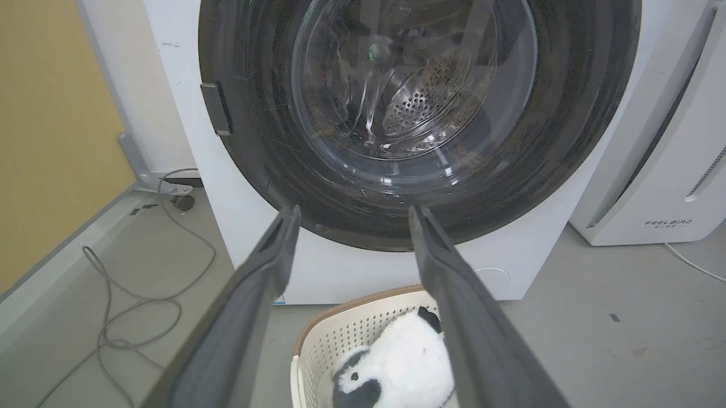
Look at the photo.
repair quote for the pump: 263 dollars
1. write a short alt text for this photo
gripper over a basket by a front-loading washer
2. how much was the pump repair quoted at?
263 dollars
3. Which one is closer up, pixel <163, 293> or pixel <583, 86>? Tell me briefly.
Pixel <583, 86>, it seems.
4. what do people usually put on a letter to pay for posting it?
a postage stamp
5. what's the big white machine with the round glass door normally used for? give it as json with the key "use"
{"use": "washing clothes"}
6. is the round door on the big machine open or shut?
shut
7. In the actual world, pixel <583, 86> is how far from the white FEELBAIR appliance @ <663, 187>? Tell me briefly.
Estimated: 57.1 cm.
8. Along the viewing direction, how far away is the white FEELBAIR appliance @ <663, 187>? Tell me briefly.
I'd say 62.7 cm.
